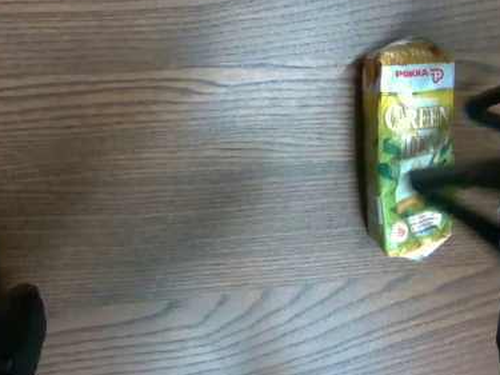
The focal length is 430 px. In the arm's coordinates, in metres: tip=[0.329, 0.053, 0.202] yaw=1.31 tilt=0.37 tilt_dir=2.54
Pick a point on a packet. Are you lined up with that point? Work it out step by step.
Packet: at (410, 70)
Spot straight below the gripper: (225, 170)
Error right in the image ≈ 0.109 m
Error up in the image ≈ 0.067 m
Image right, in the arm's axes = (cos(yaw), sin(yaw)) = (cos(1.31), sin(1.31)) = (0.258, 0.966)
Image up, in the arm's axes = (-sin(yaw), cos(yaw)) = (-0.966, 0.258)
Move = error right × image right + error up × image up = 0.109 × (0.258, 0.966) + 0.067 × (-0.966, 0.258) = (-0.037, 0.123) m
New position = tip + move = (0.329, 0.053) + (-0.037, 0.123) = (0.292, 0.176) m
Distance to move = √((-0.037)² + 0.123²) = 0.128 m
Lined up (within 0.02 m)? 0.128 ≥ 0.02, so no
